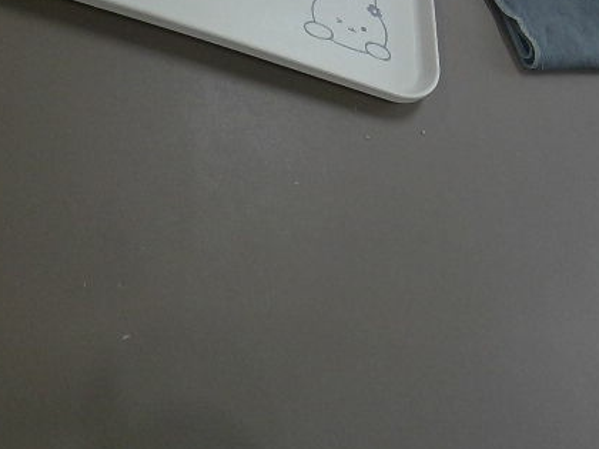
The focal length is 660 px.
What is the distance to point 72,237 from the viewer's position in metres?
0.288

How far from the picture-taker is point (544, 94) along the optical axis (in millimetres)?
468

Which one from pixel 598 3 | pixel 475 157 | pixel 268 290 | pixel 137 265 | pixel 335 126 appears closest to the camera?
pixel 137 265

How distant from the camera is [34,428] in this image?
0.253 m

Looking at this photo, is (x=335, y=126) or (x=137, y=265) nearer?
(x=137, y=265)

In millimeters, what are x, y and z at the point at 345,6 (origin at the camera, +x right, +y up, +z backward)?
(29, 138, -415)

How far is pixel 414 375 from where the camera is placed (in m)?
0.329

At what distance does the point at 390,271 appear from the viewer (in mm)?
348

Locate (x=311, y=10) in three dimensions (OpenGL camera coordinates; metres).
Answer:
(0.007, 0.130, -0.402)

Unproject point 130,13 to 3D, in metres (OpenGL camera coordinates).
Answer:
(-0.085, 0.106, -0.338)

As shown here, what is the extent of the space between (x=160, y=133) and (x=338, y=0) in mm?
160

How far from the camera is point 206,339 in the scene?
0.961 ft

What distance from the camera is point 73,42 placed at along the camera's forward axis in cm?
32.7

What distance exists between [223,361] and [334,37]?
210 mm

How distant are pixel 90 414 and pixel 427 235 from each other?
19.6cm

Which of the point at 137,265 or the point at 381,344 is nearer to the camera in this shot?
the point at 137,265

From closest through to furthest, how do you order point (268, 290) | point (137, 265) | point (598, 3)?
point (137, 265)
point (268, 290)
point (598, 3)

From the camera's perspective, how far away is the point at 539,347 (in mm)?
369

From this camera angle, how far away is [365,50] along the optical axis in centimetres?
40.6

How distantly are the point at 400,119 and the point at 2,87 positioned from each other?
0.215 m

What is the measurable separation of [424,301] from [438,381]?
0.042 meters

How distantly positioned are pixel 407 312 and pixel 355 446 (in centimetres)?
7.5

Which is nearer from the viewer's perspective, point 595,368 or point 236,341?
point 236,341
